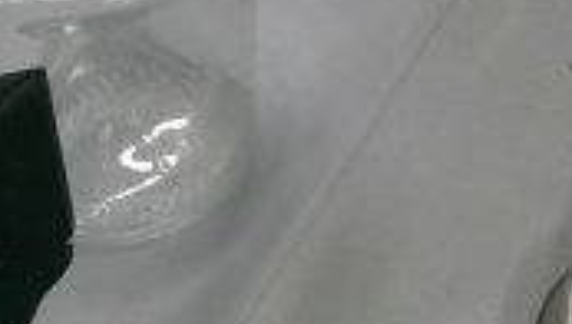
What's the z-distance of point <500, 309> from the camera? 18.3 centimeters
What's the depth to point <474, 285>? 18.7 centimeters
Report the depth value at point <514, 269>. 19.0 centimeters
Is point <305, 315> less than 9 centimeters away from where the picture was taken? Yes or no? no
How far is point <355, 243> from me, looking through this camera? 19.4 centimeters
